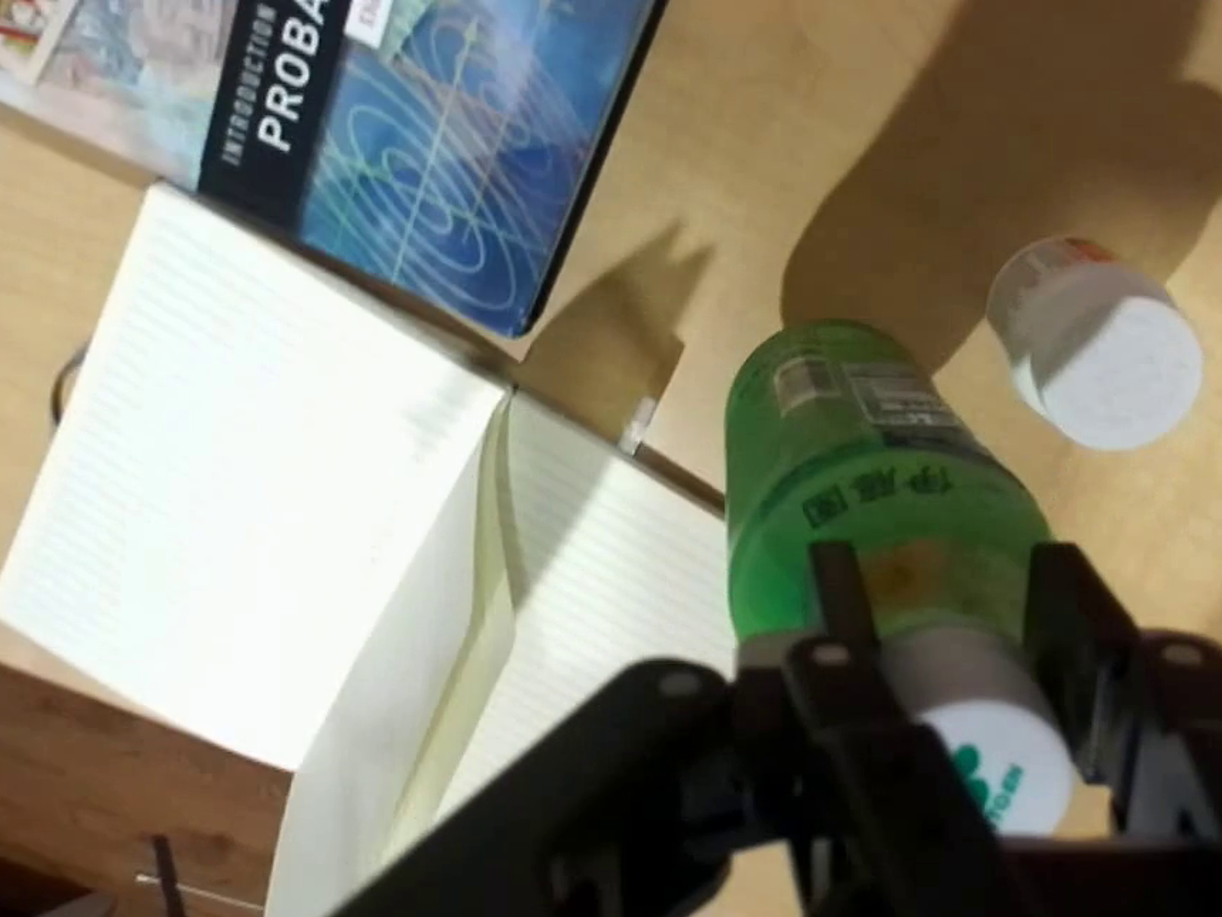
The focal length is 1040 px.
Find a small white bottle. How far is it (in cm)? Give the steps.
Location: (1094, 331)
Endpoints: (1037, 412), (1146, 277)
Size in the image = √((1146 - 1037)² + (412 - 277)²) = 174 px
Real size ≈ 4.6 cm
Distance from the camera = focal length · real size / size in the image = 1040 · 4.6 / 174 = 27.5 cm
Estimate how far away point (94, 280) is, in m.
0.382
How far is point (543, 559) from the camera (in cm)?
40.3
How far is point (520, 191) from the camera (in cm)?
33.1
